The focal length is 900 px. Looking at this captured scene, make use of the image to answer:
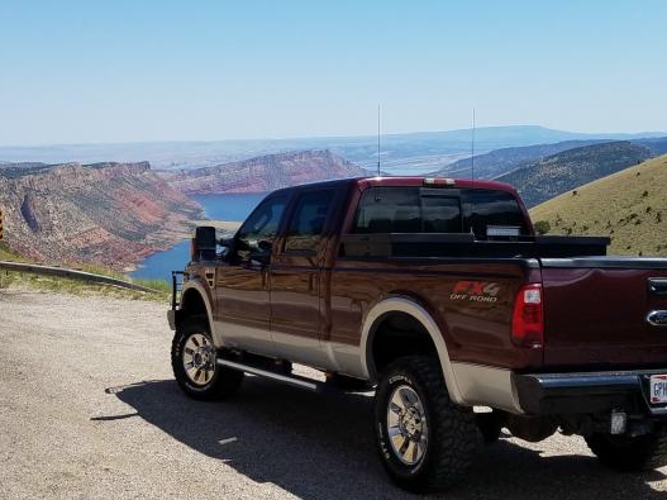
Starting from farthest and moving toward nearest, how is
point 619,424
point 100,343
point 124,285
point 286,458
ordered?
point 124,285 > point 100,343 > point 286,458 > point 619,424

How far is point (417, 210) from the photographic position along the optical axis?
24.6 ft

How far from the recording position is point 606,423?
5.50 metres

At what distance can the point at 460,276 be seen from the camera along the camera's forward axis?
5.70 metres

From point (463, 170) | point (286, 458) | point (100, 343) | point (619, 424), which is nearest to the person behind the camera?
point (619, 424)

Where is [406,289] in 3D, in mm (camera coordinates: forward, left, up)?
(6190, -500, -265)

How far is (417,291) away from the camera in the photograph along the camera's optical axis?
608cm

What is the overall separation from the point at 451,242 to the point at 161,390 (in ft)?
15.0

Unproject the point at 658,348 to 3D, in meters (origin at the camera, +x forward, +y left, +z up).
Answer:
(5.65, -2.02, -0.61)

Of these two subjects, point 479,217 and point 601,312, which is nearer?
point 601,312

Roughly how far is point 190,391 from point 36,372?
8.27ft

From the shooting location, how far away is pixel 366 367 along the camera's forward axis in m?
6.69

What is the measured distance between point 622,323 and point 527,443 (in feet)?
8.46

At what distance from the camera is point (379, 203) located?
743cm

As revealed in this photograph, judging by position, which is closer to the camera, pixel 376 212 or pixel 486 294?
pixel 486 294

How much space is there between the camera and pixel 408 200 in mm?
7525

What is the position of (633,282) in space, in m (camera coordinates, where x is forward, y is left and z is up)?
(5.52, -1.82, -0.20)

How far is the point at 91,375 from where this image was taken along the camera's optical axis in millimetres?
10838

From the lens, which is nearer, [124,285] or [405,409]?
[405,409]

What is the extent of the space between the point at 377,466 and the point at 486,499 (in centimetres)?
107

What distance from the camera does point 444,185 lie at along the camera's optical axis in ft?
25.1

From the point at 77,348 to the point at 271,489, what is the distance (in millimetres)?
7769

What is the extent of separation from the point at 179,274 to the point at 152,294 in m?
14.0
